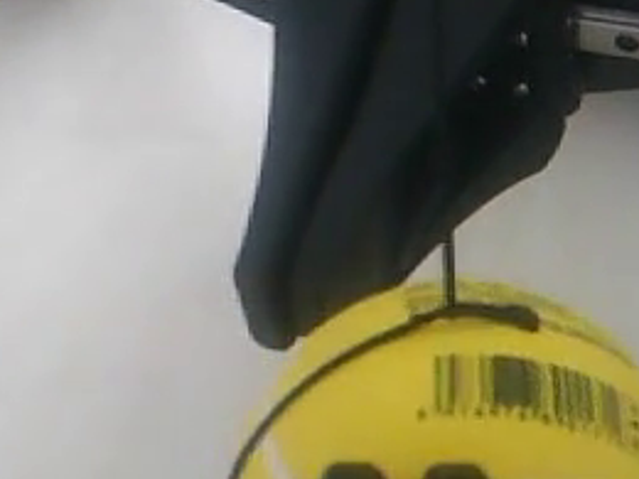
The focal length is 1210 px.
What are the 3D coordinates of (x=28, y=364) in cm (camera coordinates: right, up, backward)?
(-10.9, -4.7, -46.4)

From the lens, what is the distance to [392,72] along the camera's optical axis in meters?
0.181

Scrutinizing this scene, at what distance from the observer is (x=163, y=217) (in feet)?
1.798

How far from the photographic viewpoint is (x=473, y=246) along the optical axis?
1.715ft

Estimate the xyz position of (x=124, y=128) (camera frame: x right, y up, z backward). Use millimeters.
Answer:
(-97, 55, -618)

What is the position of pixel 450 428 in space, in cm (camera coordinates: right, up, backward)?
(1.4, -2.0, -12.8)

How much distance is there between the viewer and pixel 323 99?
0.176 meters

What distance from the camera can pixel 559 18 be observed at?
0.194 meters

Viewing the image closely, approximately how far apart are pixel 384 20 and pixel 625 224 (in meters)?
0.370

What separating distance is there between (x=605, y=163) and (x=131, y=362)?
0.827ft

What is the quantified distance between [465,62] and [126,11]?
0.590 meters

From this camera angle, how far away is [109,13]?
738 millimetres

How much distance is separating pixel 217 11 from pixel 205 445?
37.9 cm

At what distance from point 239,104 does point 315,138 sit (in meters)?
0.470

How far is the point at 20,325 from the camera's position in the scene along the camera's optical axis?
485 millimetres

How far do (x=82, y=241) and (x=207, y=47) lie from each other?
0.201m

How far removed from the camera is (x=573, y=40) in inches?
7.88

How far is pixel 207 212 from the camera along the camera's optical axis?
55.1cm
